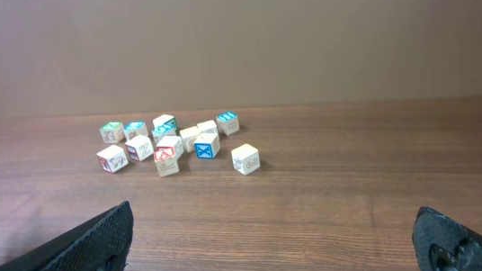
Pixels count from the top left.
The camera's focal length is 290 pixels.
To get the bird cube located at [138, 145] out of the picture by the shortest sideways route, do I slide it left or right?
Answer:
Left.
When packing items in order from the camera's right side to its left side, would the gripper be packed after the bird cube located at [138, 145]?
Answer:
No.
